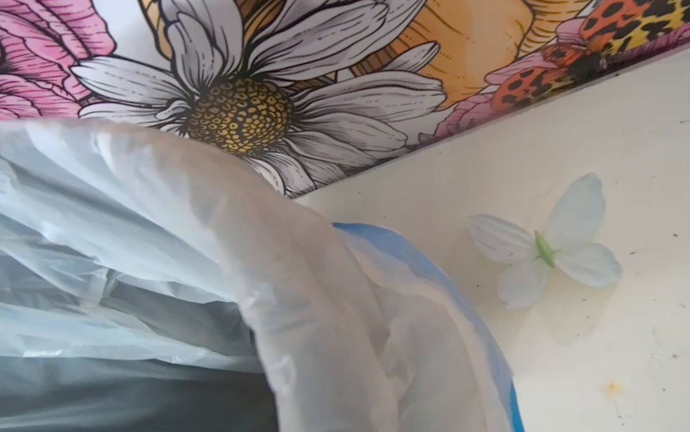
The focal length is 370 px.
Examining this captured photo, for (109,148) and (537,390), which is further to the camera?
(537,390)

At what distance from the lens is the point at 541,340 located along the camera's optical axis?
278 mm

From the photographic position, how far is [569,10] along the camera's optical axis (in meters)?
0.257

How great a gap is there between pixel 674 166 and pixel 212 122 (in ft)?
1.170

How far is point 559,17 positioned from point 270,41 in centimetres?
19.7

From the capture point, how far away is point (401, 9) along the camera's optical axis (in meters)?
0.246

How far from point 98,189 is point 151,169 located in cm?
3.7

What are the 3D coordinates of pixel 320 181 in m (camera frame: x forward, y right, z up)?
(0.439, -0.027, 0.033)

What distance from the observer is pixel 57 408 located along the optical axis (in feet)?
0.658

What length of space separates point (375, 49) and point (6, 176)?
21.5 cm

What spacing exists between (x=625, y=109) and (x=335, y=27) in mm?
230

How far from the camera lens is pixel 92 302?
0.539 feet

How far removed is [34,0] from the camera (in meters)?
0.221

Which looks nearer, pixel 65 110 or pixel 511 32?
pixel 511 32

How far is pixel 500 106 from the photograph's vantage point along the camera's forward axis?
0.350m

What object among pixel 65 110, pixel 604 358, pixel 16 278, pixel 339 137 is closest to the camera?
pixel 16 278

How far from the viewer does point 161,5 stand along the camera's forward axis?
0.753ft

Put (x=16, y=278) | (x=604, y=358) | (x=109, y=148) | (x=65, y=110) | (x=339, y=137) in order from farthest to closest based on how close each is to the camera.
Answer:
(x=339, y=137) > (x=65, y=110) > (x=604, y=358) > (x=16, y=278) > (x=109, y=148)

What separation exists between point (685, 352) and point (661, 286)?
43 millimetres

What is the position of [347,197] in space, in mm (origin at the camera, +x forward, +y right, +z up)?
(404, 3, 16)

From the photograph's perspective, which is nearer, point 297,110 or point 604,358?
point 604,358

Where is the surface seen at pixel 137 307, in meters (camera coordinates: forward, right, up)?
(0.169, -0.091, -0.039)

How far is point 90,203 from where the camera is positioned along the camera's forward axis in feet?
0.413
